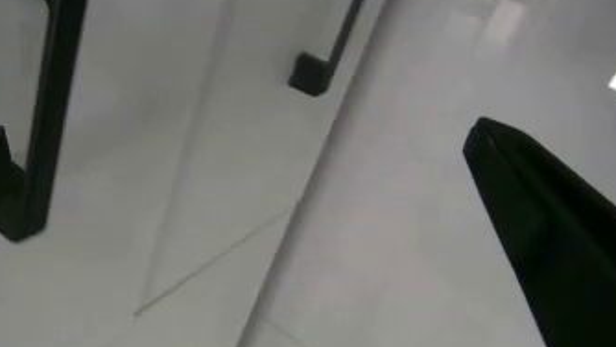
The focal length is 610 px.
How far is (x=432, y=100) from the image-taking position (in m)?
0.539

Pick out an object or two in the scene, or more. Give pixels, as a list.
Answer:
- black handle (48,59)

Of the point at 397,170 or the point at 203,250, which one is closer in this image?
the point at 203,250

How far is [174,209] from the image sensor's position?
286mm

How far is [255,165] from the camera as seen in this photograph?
0.340m

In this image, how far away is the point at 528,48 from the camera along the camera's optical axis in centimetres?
49.8

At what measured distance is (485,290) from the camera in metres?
0.569

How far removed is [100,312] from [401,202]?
35.3cm

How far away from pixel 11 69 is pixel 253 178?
0.192 m

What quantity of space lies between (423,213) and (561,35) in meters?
0.182

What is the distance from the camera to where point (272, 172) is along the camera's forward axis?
0.371 m

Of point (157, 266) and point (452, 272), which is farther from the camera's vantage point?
point (452, 272)

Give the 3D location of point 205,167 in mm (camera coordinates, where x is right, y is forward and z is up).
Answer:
(-49, 288, 3)

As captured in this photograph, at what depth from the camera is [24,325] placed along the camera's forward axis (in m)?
0.236

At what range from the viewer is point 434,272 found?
588mm

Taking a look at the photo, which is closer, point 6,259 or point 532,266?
point 532,266

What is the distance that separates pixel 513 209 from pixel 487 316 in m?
0.489

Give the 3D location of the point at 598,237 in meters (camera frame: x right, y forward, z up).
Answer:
(0.043, 0.101, -0.010)
